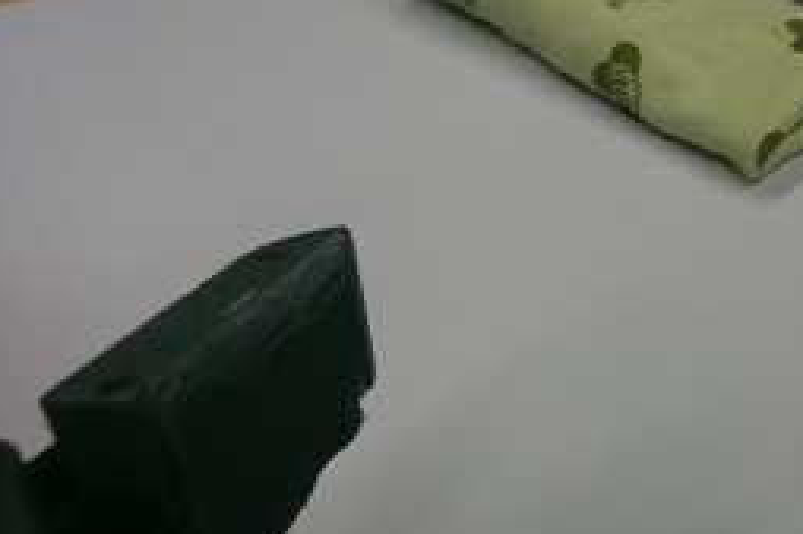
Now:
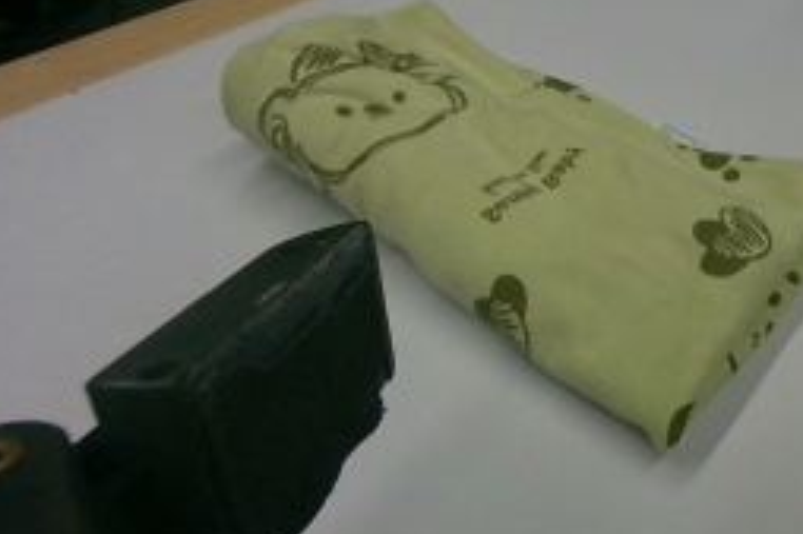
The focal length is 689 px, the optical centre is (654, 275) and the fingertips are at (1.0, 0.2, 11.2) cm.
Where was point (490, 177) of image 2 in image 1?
out of view
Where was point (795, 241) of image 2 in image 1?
out of view
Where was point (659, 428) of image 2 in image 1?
[749, 151]
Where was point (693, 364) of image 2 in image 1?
[782, 106]
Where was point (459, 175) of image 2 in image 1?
out of view
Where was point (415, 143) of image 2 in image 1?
out of view
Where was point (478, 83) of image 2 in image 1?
out of view
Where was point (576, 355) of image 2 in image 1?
[680, 101]
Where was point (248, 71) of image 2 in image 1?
out of view
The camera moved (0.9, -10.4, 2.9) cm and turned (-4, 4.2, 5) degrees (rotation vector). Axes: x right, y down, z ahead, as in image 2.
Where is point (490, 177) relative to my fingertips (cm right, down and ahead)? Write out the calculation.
In image 1: out of view, so can't triangulate
Depth ~ 24.6 cm
Right of the camera = (x - centre x) * depth / focal length = (490 - 654) * 24.6 / 689 = -5.9 cm
Down from the camera = (y - centre y) * depth / focal length = (177 - 275) * 24.6 / 689 = -3.5 cm
From the fingertips = (right, down, depth) - fingertips = (-5.9, -3.5, 24.6) - (1.0, 0.2, 11.2) = (-6.9, -3.7, 13.4) cm
Between the fingers? no
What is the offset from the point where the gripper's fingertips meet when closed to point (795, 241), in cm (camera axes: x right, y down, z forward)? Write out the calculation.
In image 1: out of view, so can't triangulate
Depth ~ 24.0 cm
Right of the camera = (x - centre x) * depth / focal length = (795 - 654) * 24.0 / 689 = 4.9 cm
Down from the camera = (y - centre y) * depth / focal length = (241 - 275) * 24.0 / 689 = -1.2 cm
From the fingertips = (right, down, depth) - fingertips = (4.9, -1.2, 24.0) - (1.0, 0.2, 11.2) = (3.9, -1.4, 12.8) cm
Between the fingers? no
